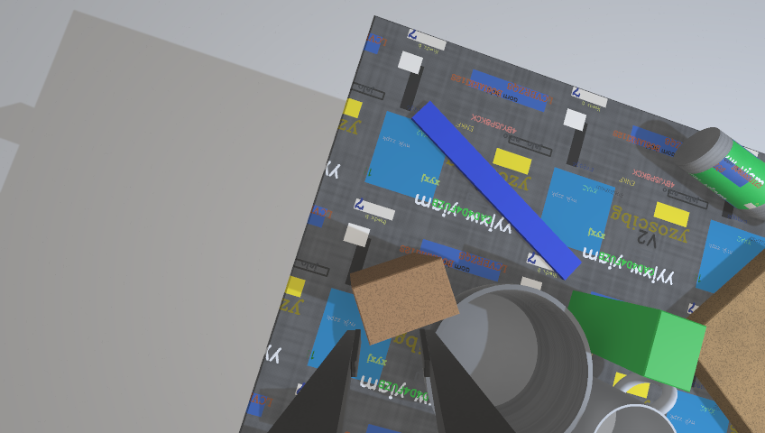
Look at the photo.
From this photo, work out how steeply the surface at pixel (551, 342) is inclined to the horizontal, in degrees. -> 75°.
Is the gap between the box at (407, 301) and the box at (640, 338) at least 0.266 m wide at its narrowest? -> No.
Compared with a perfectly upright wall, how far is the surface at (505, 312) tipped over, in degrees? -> 90°.
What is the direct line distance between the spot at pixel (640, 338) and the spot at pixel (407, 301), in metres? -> 0.175 m.
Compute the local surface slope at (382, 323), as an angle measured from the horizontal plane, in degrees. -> 0°.
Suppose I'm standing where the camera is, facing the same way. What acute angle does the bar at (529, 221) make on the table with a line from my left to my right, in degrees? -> 46°.
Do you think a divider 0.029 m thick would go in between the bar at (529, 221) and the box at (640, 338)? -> No.
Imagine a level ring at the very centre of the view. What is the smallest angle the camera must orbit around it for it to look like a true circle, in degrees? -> 7°.
